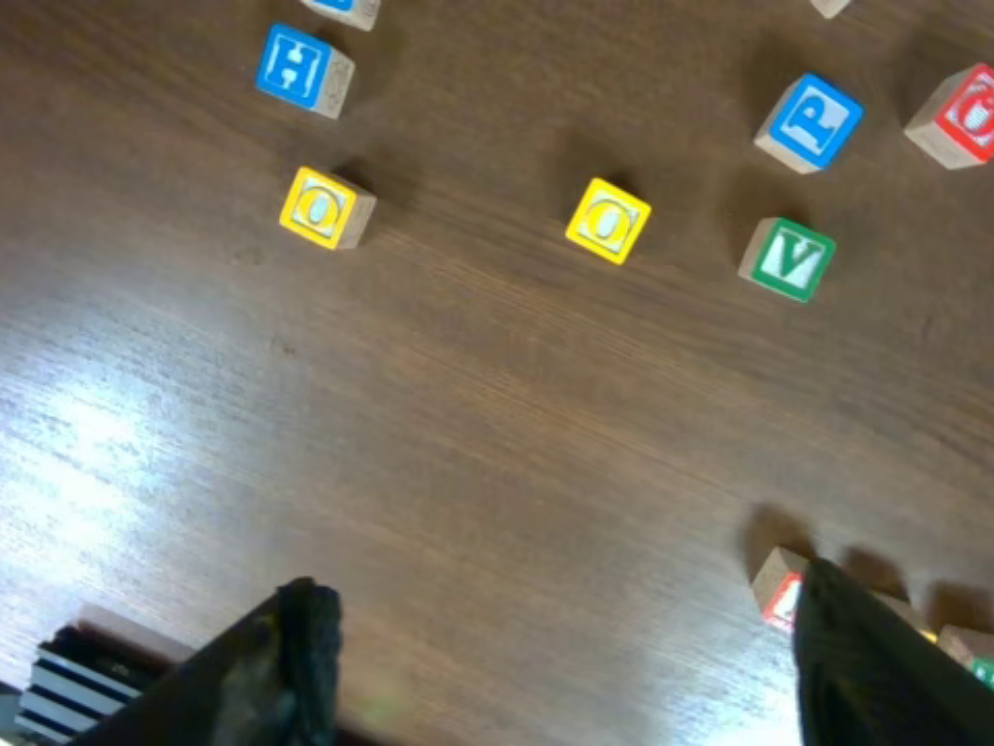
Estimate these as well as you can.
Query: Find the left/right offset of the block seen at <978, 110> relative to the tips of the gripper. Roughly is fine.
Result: right: 19 cm
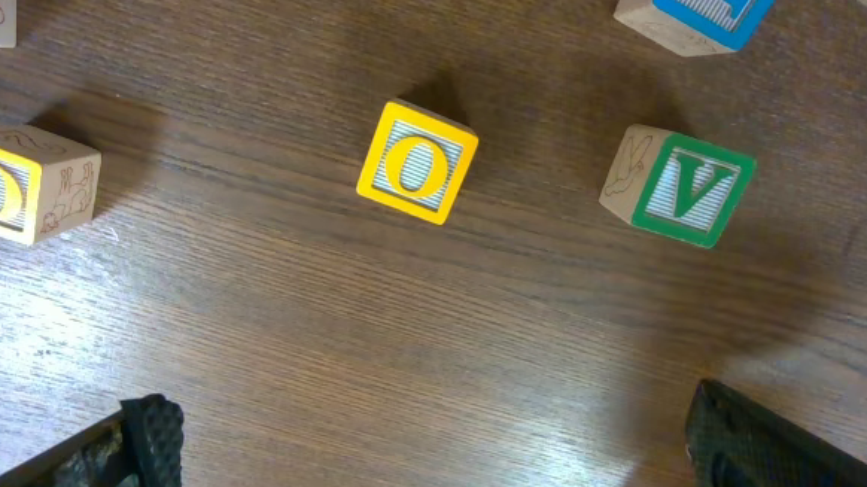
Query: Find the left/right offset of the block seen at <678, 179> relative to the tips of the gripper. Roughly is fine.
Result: right: 8 cm
